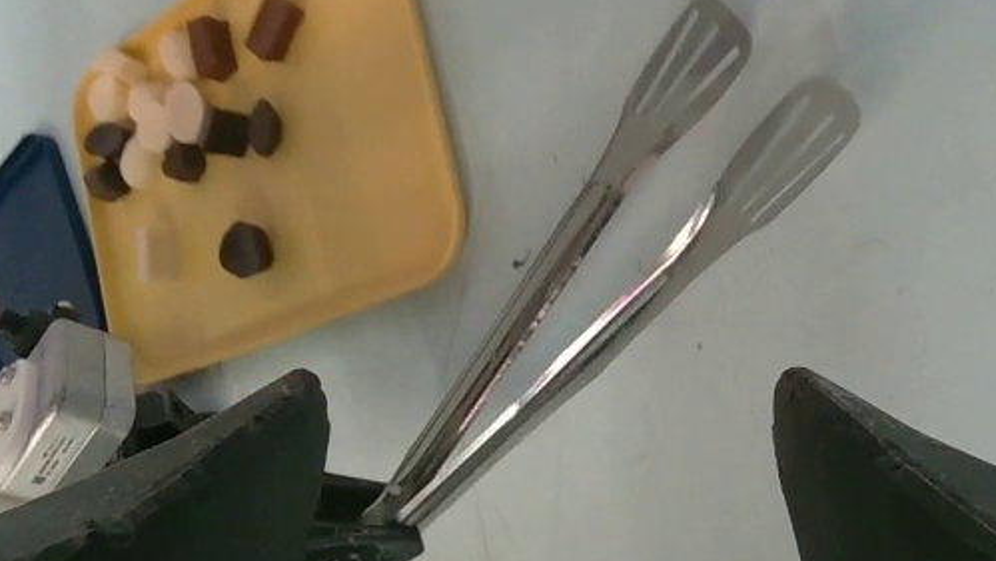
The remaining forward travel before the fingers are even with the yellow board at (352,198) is twenty-five centimetres.
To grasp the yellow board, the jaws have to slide left.
